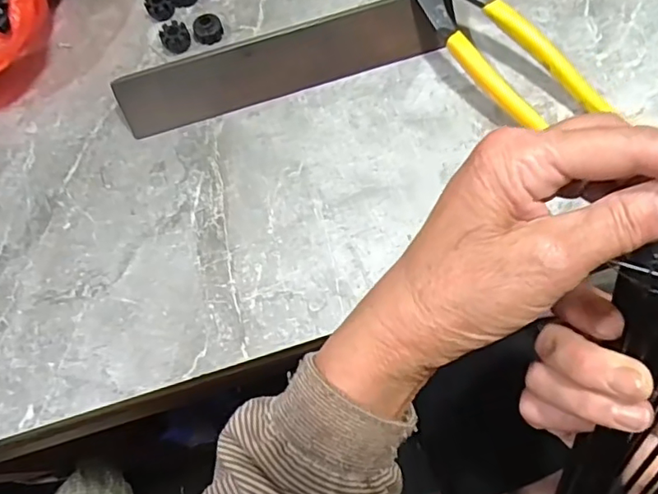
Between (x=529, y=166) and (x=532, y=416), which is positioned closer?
(x=529, y=166)

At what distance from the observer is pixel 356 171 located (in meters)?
0.341

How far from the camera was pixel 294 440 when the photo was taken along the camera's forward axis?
0.221m

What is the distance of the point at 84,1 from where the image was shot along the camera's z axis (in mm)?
408

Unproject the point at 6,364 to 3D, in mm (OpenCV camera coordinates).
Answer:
(-179, 65, 313)

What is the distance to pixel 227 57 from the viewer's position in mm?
357

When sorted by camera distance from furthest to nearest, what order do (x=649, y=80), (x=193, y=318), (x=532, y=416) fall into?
(x=649, y=80) → (x=193, y=318) → (x=532, y=416)

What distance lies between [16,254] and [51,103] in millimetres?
107

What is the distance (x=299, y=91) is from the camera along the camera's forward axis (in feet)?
1.197

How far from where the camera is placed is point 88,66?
385 mm

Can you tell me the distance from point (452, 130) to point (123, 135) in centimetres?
20.8

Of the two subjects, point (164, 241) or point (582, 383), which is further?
point (164, 241)

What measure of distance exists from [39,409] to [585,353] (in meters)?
0.279

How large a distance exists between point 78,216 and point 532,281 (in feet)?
0.880

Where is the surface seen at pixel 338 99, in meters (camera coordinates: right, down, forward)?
(0.006, -0.094, 0.360)

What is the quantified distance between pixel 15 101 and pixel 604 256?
37.1 cm

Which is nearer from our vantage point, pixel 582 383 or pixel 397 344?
pixel 397 344

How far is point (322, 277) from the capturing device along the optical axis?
318mm

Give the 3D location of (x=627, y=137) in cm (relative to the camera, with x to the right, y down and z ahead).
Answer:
(10.3, -3.8, 19.5)

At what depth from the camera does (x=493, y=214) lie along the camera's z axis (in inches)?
8.04

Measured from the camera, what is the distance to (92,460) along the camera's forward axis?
1.819 ft

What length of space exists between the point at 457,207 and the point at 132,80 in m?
0.234

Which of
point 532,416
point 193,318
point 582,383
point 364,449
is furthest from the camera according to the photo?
point 193,318
